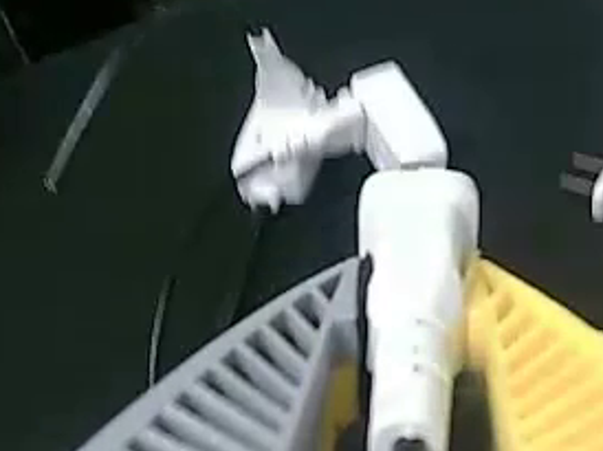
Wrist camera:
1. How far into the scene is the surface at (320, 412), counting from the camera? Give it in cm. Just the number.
10.8
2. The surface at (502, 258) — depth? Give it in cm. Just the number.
36.2
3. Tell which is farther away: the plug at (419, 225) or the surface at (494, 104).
surface at (494, 104)
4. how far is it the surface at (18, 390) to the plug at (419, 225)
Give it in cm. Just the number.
26.9
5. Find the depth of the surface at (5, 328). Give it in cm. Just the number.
39.1
